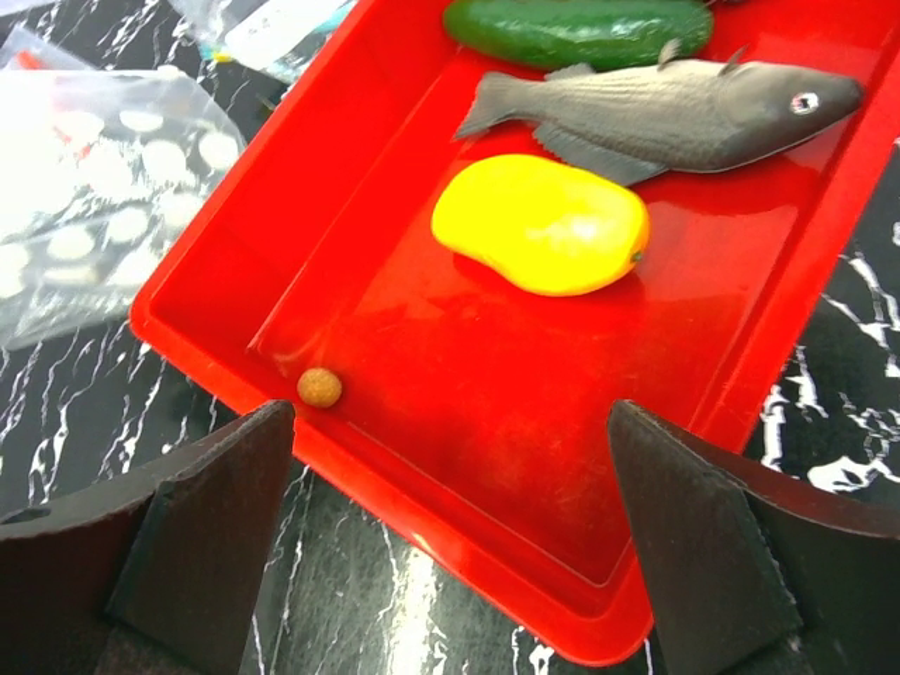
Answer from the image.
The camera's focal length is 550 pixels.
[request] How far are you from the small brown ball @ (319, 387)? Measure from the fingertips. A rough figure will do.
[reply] ~7 in
